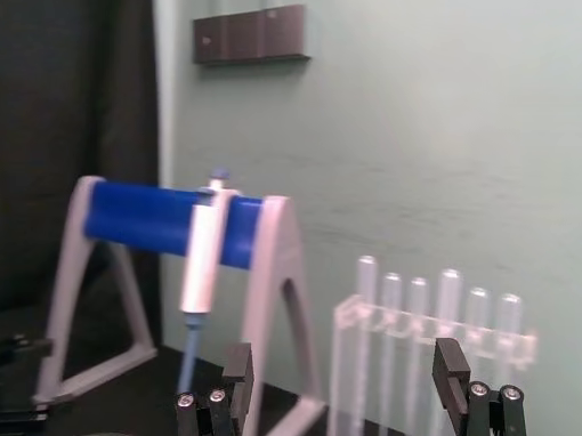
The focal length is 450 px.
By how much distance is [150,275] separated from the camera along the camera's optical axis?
1.142 meters

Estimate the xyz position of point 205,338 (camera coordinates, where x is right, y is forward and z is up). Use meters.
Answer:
(-0.215, 1.153, -0.305)

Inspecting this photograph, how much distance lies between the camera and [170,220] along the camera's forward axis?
49.3cm

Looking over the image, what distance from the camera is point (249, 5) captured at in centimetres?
86.2

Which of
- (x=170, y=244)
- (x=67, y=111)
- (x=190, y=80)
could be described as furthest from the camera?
(x=190, y=80)

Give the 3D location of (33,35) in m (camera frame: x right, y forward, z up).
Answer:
(-0.436, 0.770, 0.310)

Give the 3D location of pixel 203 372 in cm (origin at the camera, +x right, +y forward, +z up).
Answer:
(-12.6, 66.1, -22.5)

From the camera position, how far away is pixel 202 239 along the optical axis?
426 millimetres

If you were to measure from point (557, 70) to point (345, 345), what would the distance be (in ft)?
1.646

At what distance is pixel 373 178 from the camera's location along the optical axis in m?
0.787

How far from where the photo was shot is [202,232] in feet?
1.400

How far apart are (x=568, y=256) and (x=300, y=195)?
467 millimetres

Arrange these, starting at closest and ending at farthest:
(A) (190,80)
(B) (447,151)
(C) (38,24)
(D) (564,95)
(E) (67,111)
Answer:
(D) (564,95) → (B) (447,151) → (C) (38,24) → (E) (67,111) → (A) (190,80)

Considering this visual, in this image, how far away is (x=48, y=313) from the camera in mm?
840

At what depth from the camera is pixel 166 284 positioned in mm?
1177

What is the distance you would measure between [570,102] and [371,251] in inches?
15.43

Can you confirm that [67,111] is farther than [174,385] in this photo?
Yes

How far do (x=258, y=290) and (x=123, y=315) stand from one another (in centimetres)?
75.0

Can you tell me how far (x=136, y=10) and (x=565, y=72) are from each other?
0.780 m

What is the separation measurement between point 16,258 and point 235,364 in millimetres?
839

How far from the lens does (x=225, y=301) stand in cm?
108.9

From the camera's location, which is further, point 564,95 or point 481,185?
point 481,185

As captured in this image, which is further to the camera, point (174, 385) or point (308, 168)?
point (308, 168)
